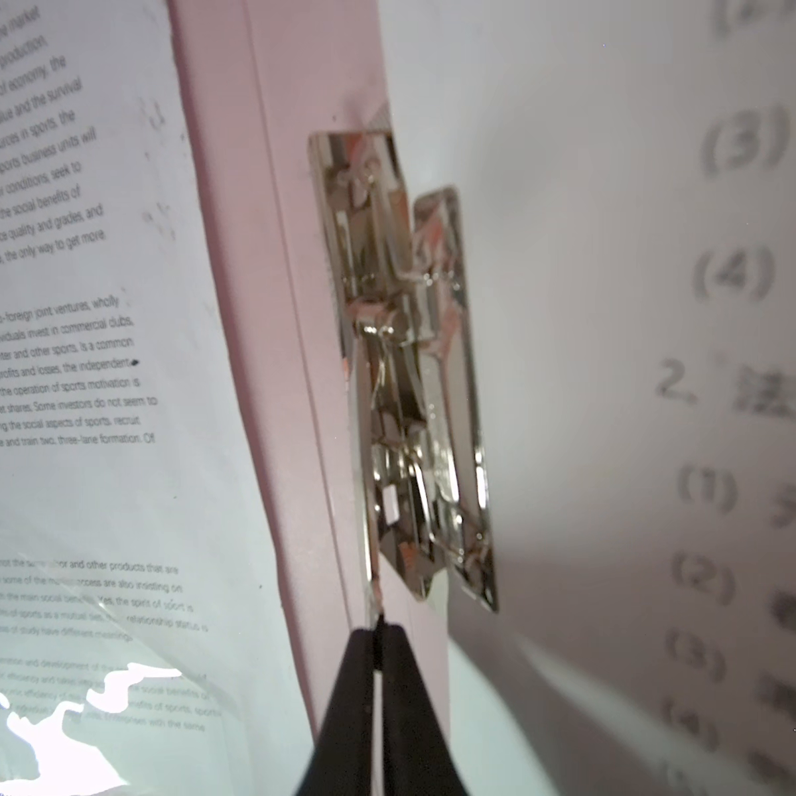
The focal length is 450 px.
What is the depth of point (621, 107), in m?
0.050
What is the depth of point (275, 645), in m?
0.143
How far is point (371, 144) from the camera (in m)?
0.077
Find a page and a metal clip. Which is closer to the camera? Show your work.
Page: at (6, 438), depth ≈ 14.9 cm
Metal clip: at (395, 263), depth ≈ 8.1 cm
Depths: 8.1 < 14.9
Closer to the camera: metal clip
